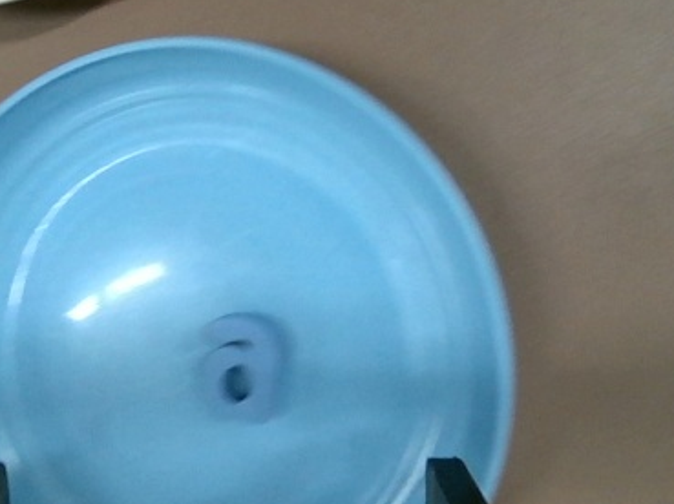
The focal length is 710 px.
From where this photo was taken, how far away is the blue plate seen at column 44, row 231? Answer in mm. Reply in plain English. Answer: About 235 mm.
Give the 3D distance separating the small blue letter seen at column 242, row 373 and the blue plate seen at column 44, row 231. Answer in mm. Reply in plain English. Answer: Roughly 84 mm.
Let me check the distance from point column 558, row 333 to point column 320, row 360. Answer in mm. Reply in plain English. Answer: About 74 mm.
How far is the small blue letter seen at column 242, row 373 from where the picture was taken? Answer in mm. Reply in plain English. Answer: About 234 mm.
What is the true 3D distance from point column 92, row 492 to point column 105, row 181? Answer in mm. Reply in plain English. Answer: Approximately 107 mm.
